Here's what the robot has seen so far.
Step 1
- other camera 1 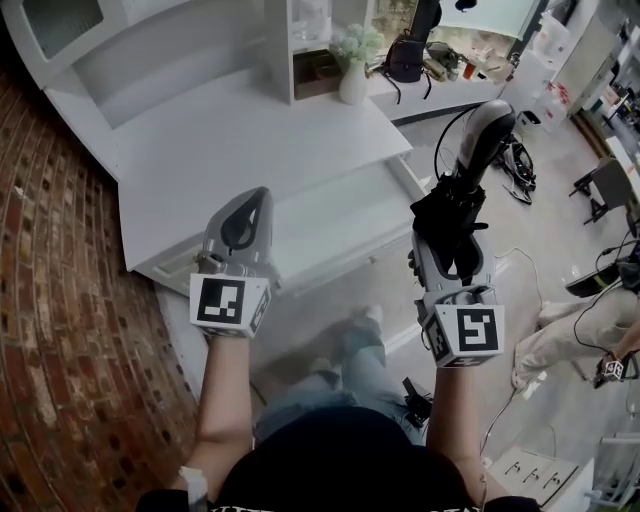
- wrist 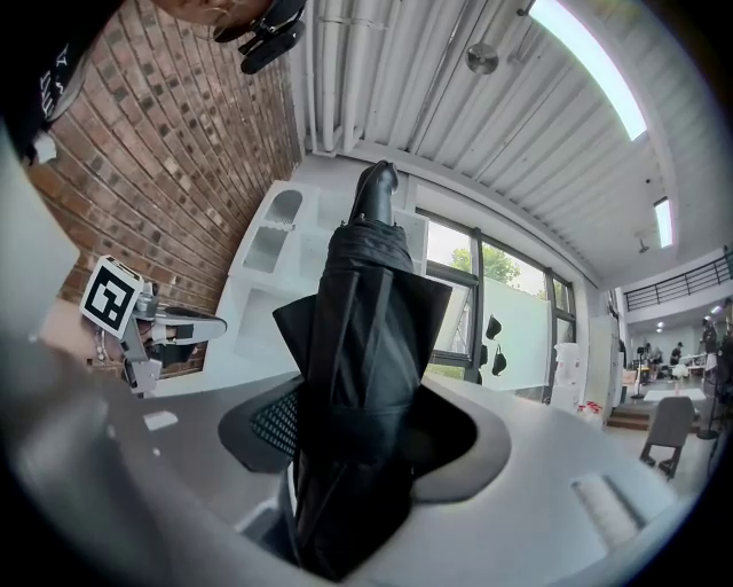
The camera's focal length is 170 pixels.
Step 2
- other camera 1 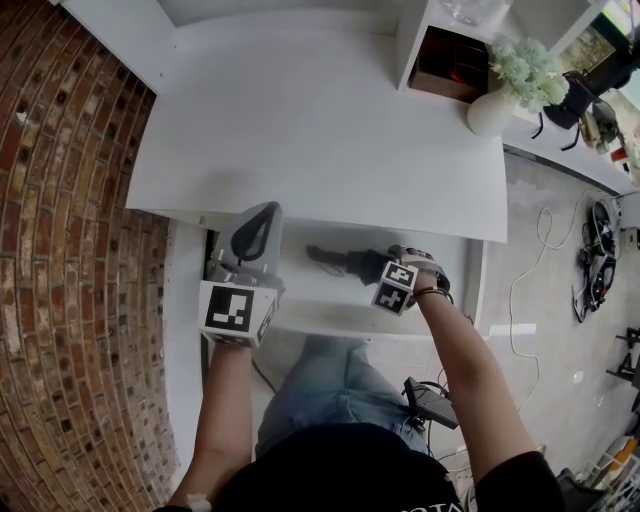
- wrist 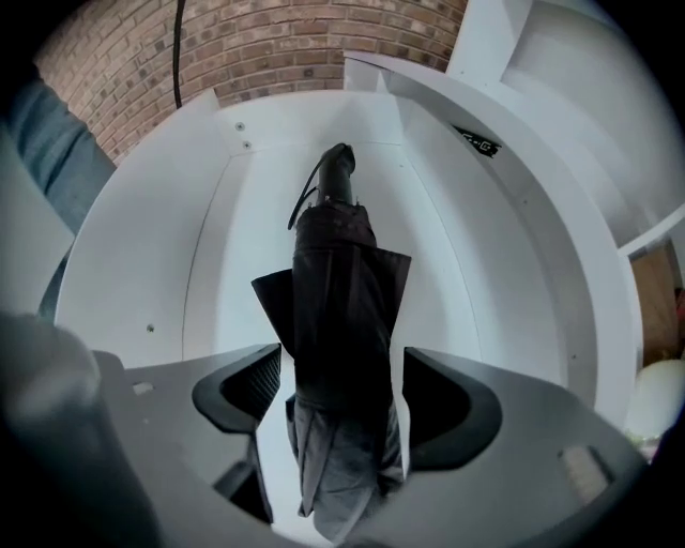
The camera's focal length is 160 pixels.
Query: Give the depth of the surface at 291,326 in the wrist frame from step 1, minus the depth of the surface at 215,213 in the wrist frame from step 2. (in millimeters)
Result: -74 millimeters
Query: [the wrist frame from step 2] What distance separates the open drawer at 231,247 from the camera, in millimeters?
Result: Around 151 millimeters
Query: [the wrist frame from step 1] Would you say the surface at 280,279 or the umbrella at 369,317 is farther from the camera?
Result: The surface at 280,279
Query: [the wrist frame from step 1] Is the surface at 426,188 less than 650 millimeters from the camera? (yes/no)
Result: No
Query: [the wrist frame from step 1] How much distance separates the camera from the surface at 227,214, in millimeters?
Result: Around 731 millimeters
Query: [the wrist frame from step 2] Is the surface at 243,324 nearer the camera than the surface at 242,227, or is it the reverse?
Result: The surface at 243,324
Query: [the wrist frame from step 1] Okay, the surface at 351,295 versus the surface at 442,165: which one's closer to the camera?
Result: The surface at 351,295
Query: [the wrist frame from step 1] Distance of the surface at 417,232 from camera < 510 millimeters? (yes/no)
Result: No
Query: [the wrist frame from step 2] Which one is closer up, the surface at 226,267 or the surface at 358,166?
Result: The surface at 226,267
